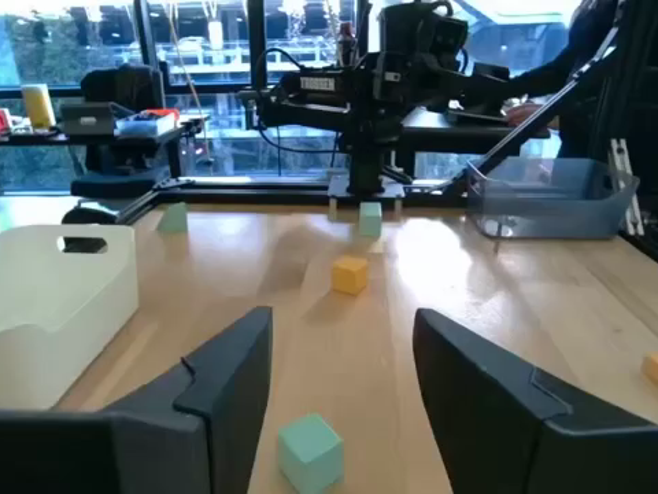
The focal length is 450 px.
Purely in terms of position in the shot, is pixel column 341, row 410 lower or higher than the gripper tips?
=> In the shot, pixel column 341, row 410 appears lower than the gripper tips.
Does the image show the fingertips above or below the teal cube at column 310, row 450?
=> The fingertips appear above the teal cube at column 310, row 450 in the image.
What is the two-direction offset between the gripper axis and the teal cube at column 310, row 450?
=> The gripper should go 0.7 centimeters to the left and 14.3 centimeters down.
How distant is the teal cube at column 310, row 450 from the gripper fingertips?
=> Around 18.0 centimeters, I'd say.
